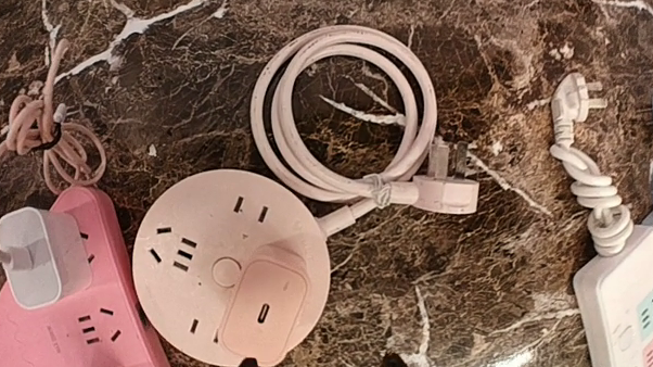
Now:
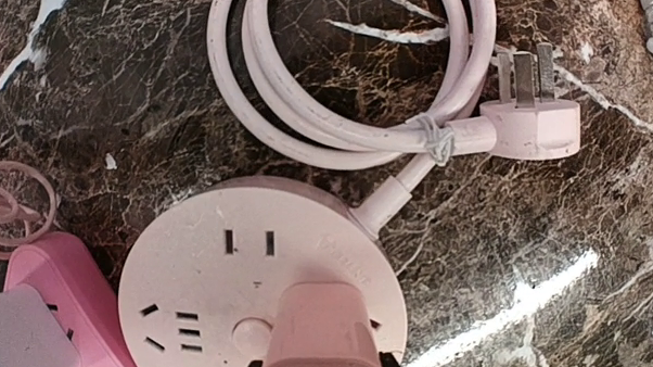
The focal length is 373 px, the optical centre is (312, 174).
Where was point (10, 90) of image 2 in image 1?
[84, 77]
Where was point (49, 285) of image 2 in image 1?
[87, 218]
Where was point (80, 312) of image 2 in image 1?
[105, 242]
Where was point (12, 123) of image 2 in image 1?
[79, 101]
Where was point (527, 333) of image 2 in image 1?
[423, 343]
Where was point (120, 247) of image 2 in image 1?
[141, 211]
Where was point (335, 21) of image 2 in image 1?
[325, 97]
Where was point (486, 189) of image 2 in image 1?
[402, 226]
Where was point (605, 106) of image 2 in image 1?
[505, 188]
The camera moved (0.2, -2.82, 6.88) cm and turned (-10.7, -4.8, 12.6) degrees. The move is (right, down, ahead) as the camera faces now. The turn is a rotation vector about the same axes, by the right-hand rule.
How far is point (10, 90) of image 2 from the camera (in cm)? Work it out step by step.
Match in image 1: (84, 77)
Lens distortion: too large to triangulate
Depth by eye ≈ 13.7 cm
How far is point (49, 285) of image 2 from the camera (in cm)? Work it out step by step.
Match in image 1: (87, 218)
Lens distortion: too large to triangulate
Depth by eye ≈ 11.3 cm
